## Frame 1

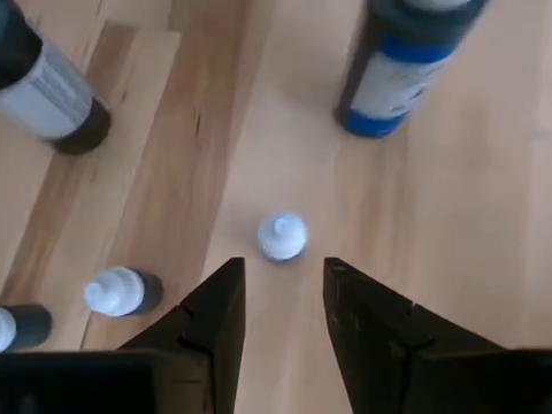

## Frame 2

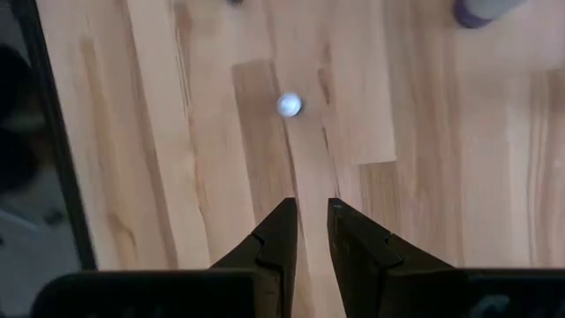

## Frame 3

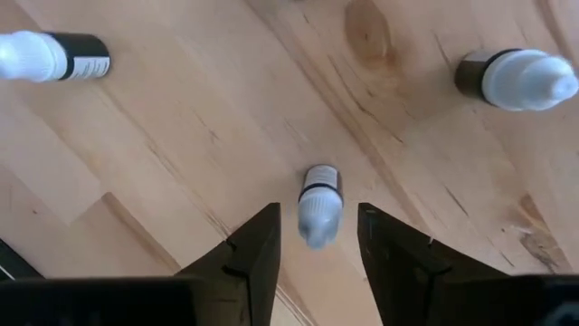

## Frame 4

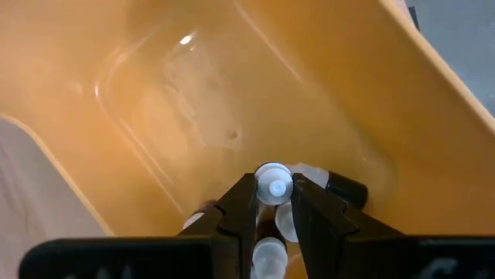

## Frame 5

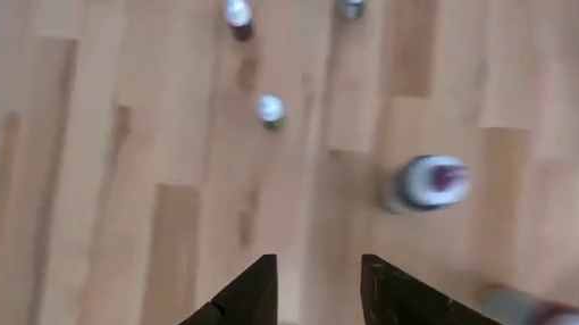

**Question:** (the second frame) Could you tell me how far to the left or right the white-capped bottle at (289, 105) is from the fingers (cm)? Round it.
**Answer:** left 1 centimetre

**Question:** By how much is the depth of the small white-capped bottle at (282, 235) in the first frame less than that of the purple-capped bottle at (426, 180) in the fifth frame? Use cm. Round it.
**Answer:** 8 centimetres

